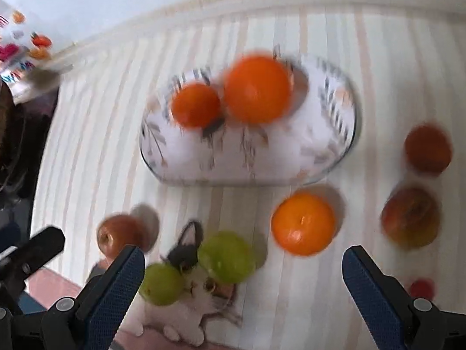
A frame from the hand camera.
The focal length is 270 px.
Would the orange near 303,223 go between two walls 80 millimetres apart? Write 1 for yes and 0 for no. 1
